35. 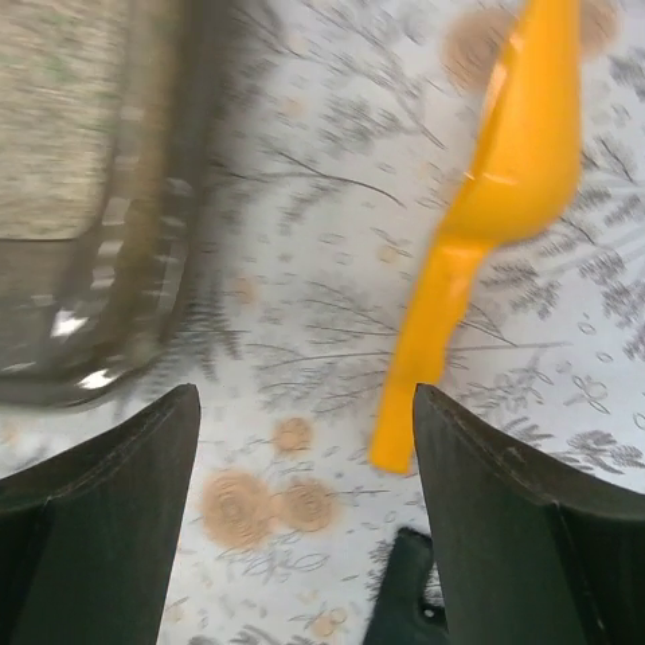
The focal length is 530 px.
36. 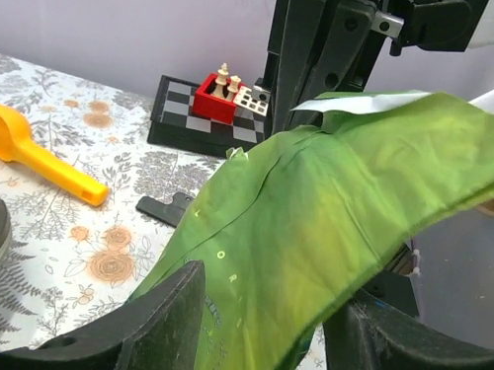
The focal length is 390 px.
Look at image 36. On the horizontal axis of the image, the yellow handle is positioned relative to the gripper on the left.
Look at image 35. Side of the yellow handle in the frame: right.
